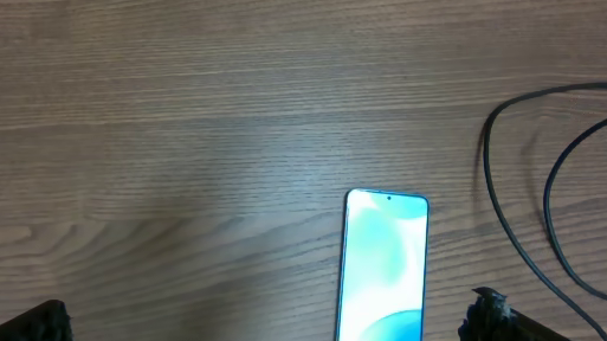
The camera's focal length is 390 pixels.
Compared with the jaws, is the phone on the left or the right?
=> Hmm, right.
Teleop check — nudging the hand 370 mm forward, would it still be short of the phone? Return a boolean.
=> False
